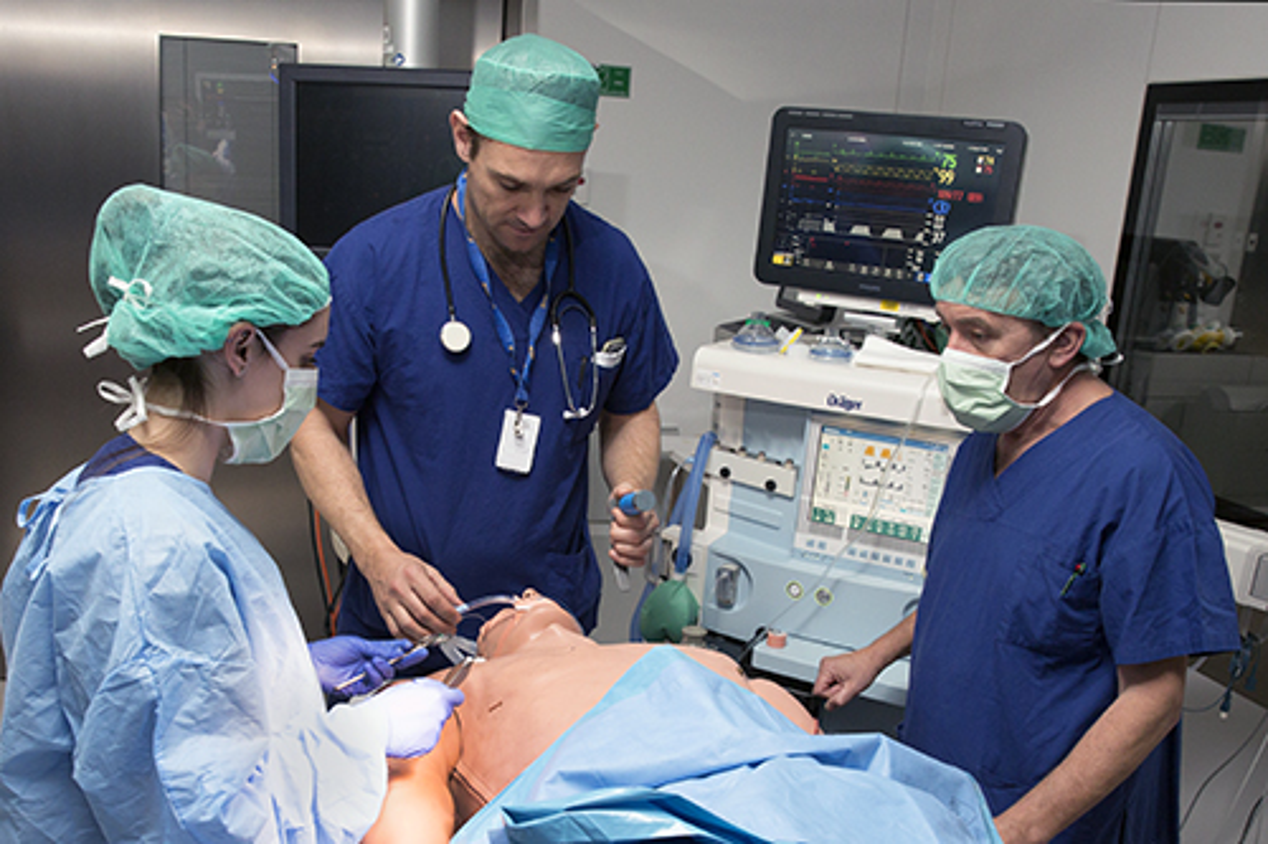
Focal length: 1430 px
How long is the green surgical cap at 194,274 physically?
27cm.
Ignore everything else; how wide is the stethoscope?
25cm.
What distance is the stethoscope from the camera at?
221cm.
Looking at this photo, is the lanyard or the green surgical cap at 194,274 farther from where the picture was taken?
The lanyard.
